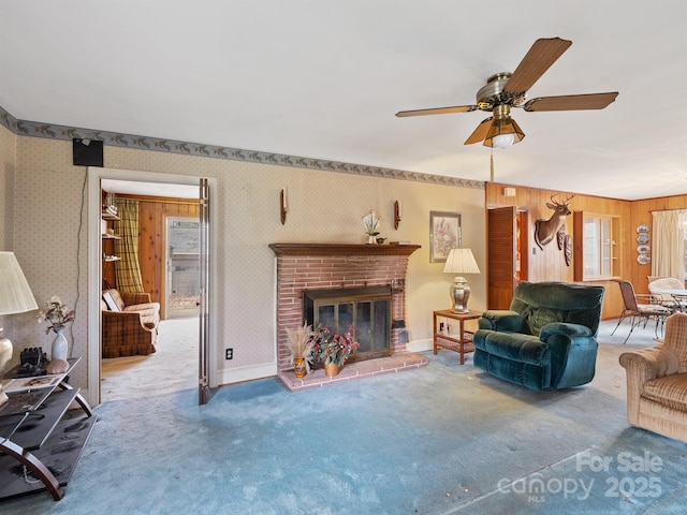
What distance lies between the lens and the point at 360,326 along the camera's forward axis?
13.1 ft

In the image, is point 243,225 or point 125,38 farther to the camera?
point 243,225

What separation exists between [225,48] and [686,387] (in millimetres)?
3576

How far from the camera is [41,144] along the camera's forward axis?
2.84 metres

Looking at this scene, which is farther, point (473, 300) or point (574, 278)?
point (574, 278)

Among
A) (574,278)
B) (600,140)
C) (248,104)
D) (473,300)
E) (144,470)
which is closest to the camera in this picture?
(144,470)

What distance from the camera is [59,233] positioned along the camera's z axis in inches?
115

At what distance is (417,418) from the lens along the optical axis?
2723 millimetres

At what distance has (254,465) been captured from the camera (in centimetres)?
215

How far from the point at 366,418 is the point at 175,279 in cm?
561

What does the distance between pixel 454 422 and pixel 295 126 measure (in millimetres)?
2728

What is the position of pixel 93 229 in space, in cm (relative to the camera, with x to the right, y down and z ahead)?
(-218, -25, 301)

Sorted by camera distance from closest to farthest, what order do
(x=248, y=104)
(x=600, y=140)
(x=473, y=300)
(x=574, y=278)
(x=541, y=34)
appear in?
(x=541, y=34)
(x=248, y=104)
(x=600, y=140)
(x=473, y=300)
(x=574, y=278)

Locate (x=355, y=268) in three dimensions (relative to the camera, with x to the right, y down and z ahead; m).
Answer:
(0.15, 0.13, 4.11)

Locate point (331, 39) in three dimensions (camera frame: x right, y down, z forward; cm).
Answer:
(-6, -112, 176)

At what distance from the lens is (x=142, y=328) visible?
14.5 feet

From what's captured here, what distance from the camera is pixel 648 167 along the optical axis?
14.1ft

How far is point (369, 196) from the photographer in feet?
14.2

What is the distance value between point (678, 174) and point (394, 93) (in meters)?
4.79

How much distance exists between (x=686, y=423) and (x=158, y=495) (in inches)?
130

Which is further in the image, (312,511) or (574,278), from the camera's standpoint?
(574,278)

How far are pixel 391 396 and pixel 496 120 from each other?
2.41 metres

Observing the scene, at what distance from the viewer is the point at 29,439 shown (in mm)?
1848
